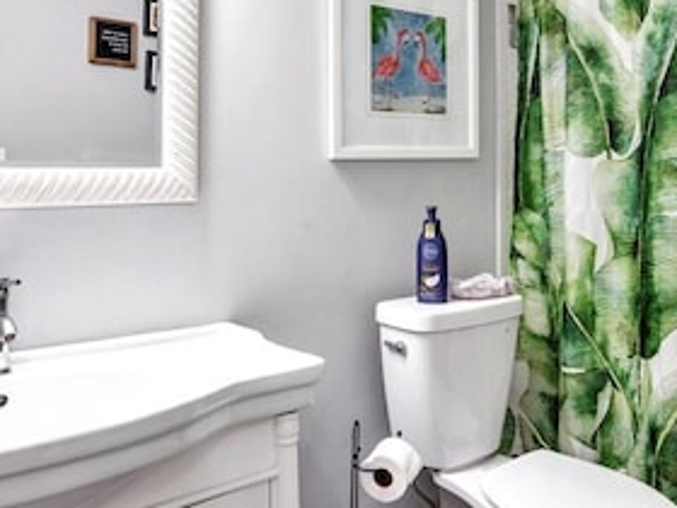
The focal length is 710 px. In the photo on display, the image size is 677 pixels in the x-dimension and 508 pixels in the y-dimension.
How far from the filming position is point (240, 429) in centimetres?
131

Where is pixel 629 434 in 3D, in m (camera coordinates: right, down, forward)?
(0.78, 0.48, 1.85)

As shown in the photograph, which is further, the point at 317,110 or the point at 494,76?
the point at 494,76

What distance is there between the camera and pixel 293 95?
5.81 feet

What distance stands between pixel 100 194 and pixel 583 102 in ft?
4.21

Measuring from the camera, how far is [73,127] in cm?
148

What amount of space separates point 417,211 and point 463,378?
1.61 ft

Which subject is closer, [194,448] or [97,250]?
[194,448]

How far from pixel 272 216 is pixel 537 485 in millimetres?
906

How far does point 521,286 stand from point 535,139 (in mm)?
455

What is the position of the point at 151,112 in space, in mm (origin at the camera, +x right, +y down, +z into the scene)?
(-397, -310, 1557)

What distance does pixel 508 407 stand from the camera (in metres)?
2.17

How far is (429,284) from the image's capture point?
1900 mm

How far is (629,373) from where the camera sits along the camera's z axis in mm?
1830

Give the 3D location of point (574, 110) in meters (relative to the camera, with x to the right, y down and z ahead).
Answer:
(0.68, -0.41, 1.94)

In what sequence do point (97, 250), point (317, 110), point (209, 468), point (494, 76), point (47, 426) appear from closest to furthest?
point (47, 426)
point (209, 468)
point (97, 250)
point (317, 110)
point (494, 76)

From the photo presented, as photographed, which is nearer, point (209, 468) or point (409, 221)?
point (209, 468)

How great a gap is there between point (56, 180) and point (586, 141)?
134cm

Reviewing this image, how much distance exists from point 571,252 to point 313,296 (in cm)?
75

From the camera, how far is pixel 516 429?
217cm

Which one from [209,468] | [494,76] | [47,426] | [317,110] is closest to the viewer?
[47,426]

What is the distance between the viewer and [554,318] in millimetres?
2066

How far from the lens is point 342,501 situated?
6.33ft
